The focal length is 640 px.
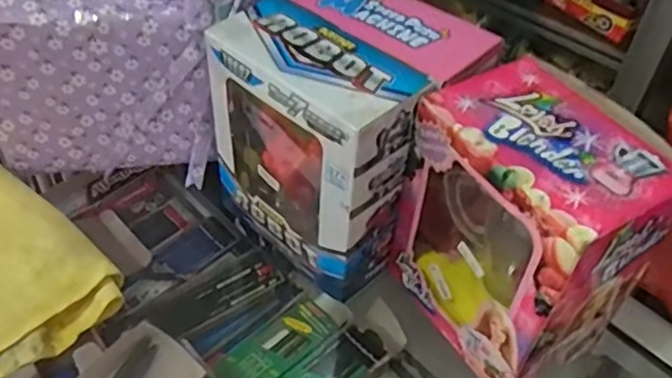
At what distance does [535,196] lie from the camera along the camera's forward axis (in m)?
0.287

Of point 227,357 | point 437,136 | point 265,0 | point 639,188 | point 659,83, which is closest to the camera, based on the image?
point 639,188

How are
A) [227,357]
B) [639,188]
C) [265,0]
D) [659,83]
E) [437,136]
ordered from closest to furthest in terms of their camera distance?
1. [639,188]
2. [437,136]
3. [265,0]
4. [227,357]
5. [659,83]

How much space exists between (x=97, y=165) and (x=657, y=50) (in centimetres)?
77.5

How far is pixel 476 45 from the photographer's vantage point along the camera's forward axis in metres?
0.366

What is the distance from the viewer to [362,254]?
393mm

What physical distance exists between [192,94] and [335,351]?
0.302 m

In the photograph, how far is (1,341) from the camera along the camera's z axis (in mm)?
354

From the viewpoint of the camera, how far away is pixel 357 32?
1.219 ft

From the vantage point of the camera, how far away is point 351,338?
0.630m

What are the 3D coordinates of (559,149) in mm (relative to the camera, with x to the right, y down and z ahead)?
(102, -18, 305)

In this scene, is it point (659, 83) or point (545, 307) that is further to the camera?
point (659, 83)

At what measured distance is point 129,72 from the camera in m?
0.419

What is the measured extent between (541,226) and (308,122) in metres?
0.121

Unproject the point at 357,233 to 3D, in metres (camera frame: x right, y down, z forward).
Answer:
(0.012, 0.025, 0.367)

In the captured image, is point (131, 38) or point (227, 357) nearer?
point (131, 38)

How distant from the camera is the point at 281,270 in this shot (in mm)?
668

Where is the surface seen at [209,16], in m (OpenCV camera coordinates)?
(-0.076, -0.104, 0.379)

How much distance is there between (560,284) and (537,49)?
110.4 cm

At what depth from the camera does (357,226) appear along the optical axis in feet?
1.189

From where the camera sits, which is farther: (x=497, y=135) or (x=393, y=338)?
(x=393, y=338)

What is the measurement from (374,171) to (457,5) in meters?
1.125

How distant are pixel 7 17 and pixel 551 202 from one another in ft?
1.077
